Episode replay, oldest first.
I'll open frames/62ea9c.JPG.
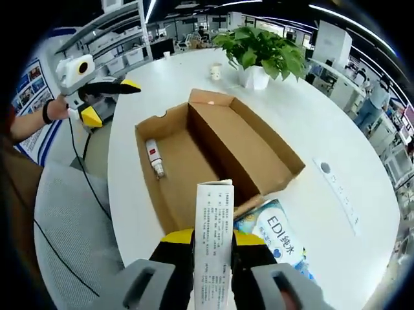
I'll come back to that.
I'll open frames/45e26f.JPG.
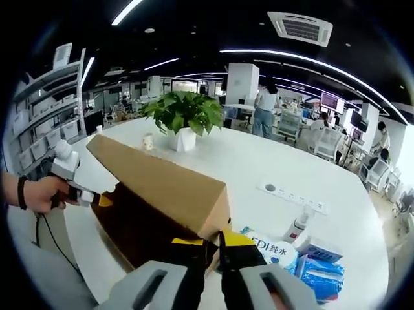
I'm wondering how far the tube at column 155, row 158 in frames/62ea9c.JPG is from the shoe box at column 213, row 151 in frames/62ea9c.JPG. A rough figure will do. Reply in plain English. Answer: 140 mm
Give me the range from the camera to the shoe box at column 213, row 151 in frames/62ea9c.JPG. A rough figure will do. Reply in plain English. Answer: Its depth is about 307 mm.
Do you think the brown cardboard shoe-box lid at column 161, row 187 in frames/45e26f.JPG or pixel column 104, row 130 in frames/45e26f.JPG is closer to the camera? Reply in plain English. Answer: Pretty sure it's the brown cardboard shoe-box lid at column 161, row 187 in frames/45e26f.JPG.
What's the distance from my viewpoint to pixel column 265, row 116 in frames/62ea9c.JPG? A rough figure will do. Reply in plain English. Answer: Close to 418 mm.
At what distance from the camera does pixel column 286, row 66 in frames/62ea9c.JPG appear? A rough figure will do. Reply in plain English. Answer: The camera is 357 mm from pixel column 286, row 66 in frames/62ea9c.JPG.
